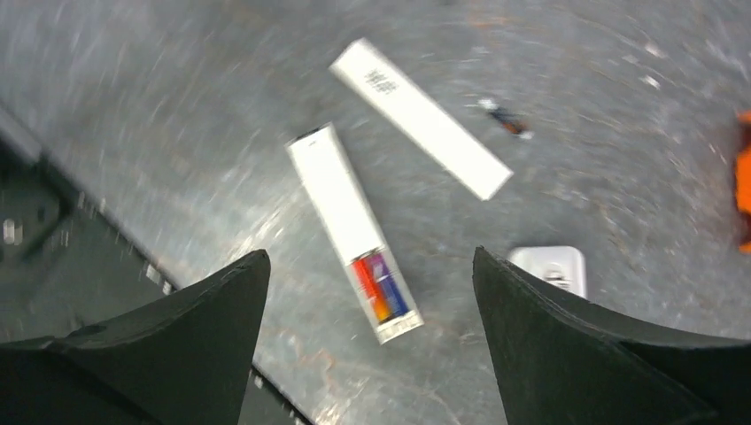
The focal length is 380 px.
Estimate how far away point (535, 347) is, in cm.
9.2
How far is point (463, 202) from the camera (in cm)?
27.8
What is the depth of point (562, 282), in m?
0.25
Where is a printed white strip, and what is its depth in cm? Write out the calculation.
Location: (366, 71)
Opposite edges: (344, 51), (498, 188)
Apparent span = sqrt((498 - 344)^2 + (188 - 51)^2) = 206 px
Actual span ≈ 15.1 cm
Distance from the camera = focal length * actual span / apparent span = 380 * 15.1 / 206 = 27.9 cm
